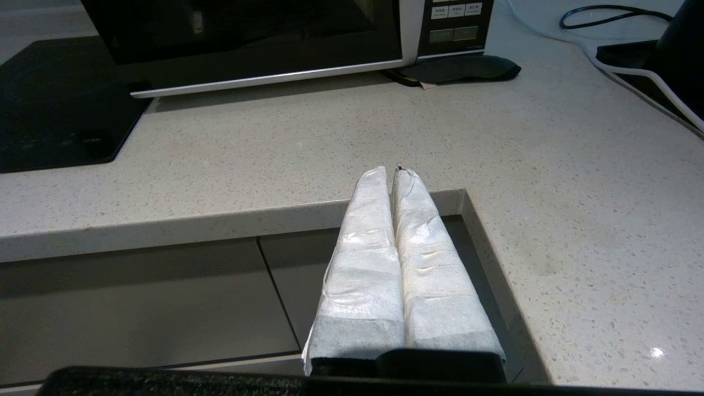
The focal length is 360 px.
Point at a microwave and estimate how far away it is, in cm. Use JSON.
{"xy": [189, 45], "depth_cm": 43.0}
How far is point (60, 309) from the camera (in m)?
0.402
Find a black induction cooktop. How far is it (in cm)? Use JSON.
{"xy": [72, 111], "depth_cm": 49.6}
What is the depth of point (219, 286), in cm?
41.4
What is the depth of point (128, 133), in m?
0.452
